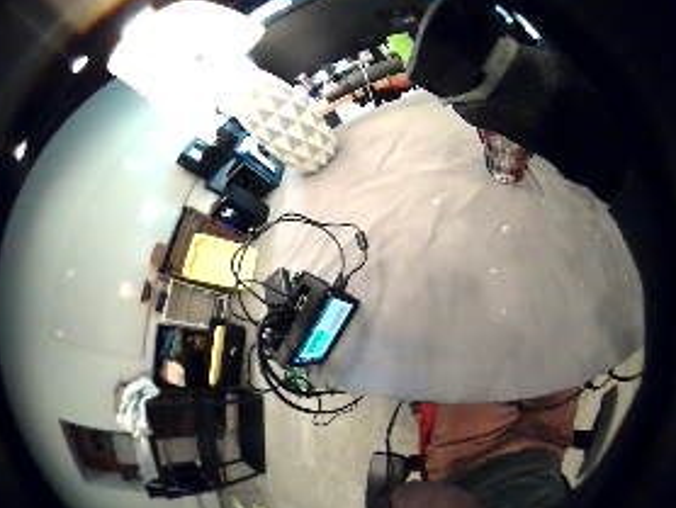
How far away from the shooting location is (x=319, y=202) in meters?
0.441

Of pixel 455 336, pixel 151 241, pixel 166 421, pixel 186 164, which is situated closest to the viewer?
pixel 455 336

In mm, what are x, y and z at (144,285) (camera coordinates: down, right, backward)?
(218, -1494, -974)

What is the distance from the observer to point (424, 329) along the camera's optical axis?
214mm

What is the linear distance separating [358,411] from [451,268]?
81.1 centimetres

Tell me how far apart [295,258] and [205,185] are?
2598 mm

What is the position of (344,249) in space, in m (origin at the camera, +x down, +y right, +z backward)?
(-0.009, 0.011, -0.337)

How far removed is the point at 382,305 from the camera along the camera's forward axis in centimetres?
25.7

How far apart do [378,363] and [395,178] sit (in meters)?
0.320

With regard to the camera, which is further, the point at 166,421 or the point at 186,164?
the point at 186,164

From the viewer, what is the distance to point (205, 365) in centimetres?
84.7

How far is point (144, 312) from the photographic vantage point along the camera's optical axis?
92.0 centimetres

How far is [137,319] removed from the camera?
84.4 centimetres

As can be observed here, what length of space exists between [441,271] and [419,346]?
99 mm

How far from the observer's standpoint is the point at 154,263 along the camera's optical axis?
1.108 meters

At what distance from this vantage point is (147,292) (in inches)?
38.34

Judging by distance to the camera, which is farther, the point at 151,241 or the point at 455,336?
the point at 151,241

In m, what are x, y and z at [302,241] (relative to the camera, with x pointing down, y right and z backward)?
(-0.027, -0.073, -0.398)

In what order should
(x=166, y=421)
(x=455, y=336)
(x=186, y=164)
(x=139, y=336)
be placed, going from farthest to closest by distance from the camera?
1. (x=186, y=164)
2. (x=139, y=336)
3. (x=166, y=421)
4. (x=455, y=336)

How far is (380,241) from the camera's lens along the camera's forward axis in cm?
30.8

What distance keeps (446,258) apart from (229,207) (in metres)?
2.137

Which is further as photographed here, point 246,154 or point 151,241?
point 246,154

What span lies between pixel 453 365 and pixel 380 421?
731 millimetres
